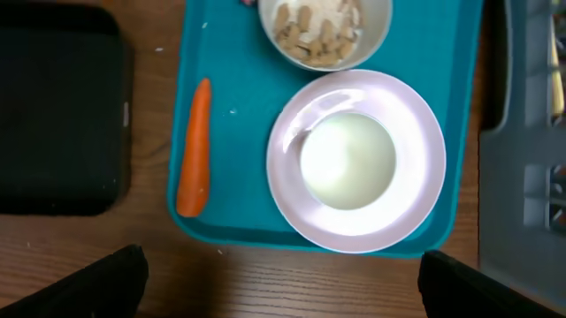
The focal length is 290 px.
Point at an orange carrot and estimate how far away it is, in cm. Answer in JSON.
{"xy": [191, 193], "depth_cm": 27.5}
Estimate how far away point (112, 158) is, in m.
0.288
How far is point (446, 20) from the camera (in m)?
0.312
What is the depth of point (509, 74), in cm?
28.5
